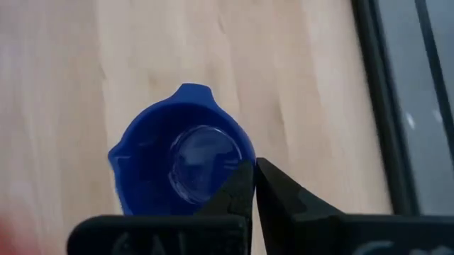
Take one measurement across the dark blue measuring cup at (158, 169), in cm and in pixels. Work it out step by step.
Actual size ≈ 6.9 cm
Edge pixels: (120, 201), (227, 114)
Size in pixels = √((227 - 120)² + (201 - 114)²) = 138 px
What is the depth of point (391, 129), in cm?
25.8
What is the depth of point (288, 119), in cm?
25.6
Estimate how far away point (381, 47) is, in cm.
26.7
